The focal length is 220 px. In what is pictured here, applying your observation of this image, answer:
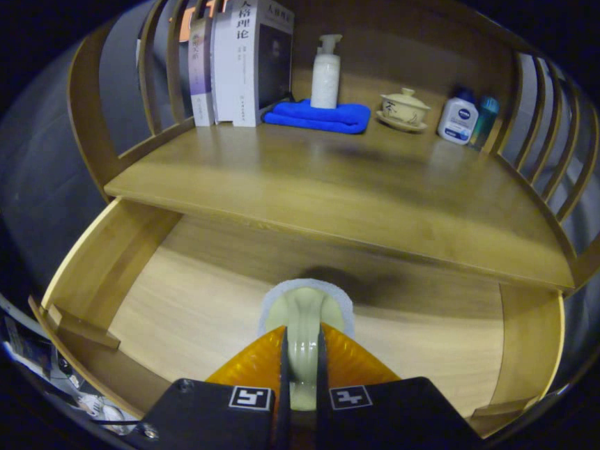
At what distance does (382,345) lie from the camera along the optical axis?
17.6 cm

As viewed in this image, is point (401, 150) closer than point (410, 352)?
No

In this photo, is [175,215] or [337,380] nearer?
[337,380]

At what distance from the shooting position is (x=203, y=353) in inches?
6.49

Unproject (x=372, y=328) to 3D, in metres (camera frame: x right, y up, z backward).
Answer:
(0.071, -0.116, -0.191)

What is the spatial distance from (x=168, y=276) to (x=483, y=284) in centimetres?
41.0

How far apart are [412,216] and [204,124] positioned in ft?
1.04

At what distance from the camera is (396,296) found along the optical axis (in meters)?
0.22

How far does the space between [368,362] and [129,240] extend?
265mm

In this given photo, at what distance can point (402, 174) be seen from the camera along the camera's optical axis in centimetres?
18.8

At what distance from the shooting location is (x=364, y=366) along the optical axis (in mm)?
80

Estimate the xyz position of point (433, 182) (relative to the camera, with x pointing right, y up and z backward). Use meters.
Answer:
(0.125, 0.049, -0.183)

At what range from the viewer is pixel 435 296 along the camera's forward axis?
21.4cm

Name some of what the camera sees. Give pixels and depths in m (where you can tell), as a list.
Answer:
- worktop [341, 186]: 0.166 m
- drawer [188, 311]: 0.197 m
- pale scrubber [305, 315]

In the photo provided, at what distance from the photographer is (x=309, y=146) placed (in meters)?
0.22

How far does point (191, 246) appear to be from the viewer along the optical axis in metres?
0.26

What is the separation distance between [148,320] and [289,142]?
27.4cm

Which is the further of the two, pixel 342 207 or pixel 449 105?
pixel 449 105
